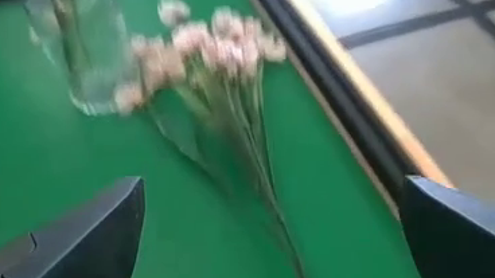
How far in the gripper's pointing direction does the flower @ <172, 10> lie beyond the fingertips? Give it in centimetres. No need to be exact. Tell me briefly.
32 cm along the approach axis.
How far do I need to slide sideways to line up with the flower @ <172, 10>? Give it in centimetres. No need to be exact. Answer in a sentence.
It comes to 8 cm to the left.
